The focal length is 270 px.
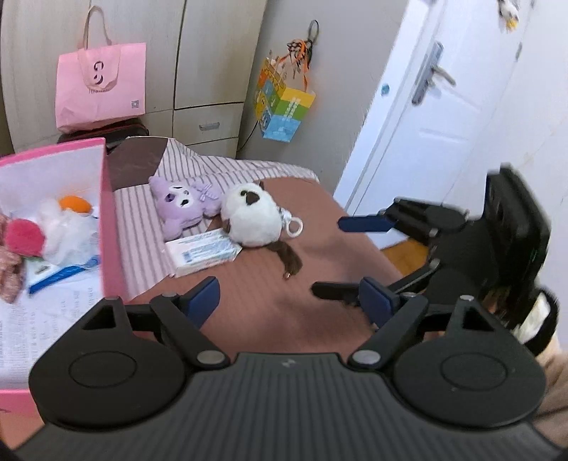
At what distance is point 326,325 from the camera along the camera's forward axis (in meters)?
0.285

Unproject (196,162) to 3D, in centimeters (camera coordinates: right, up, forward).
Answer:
(-18.4, 11.4, 51.0)

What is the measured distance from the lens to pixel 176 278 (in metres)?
0.280

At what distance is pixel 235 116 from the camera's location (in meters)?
1.155

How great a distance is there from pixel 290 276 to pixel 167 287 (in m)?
0.148

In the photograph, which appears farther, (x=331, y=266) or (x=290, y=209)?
(x=290, y=209)

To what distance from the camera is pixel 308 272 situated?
13.25 inches

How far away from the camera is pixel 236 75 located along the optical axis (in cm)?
100.5

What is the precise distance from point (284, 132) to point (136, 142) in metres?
0.484

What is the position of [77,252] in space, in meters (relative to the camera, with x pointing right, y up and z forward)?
(-0.227, -0.037, 0.220)

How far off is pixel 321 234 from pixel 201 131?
92.1 cm

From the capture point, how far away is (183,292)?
27.0 cm

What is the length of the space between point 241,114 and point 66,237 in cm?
108.9

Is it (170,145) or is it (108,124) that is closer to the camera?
(170,145)

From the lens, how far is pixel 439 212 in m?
0.229

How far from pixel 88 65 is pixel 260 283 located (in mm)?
828

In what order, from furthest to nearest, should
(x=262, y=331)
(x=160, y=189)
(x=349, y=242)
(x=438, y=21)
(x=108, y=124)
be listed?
(x=108, y=124) → (x=438, y=21) → (x=349, y=242) → (x=160, y=189) → (x=262, y=331)

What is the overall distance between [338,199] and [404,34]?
0.550m

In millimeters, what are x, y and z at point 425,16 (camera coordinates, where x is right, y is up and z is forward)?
(362, 529, 463)

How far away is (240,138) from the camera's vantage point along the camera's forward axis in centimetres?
129.5

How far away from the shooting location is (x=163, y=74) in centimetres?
79.9

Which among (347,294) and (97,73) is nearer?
(347,294)

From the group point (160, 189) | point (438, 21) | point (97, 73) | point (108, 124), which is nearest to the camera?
point (160, 189)
